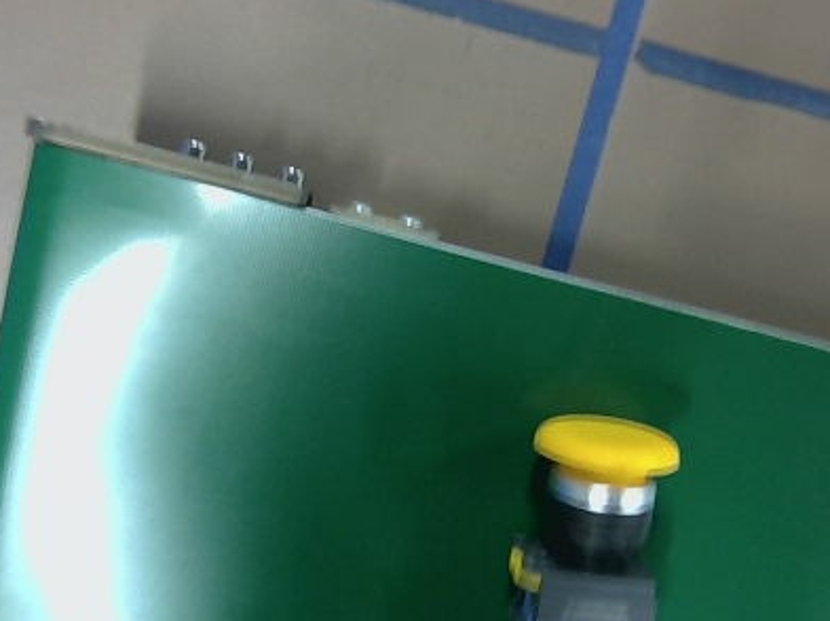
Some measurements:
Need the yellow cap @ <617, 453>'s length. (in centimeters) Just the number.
4.2
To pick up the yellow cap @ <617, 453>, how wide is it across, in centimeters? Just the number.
2.0
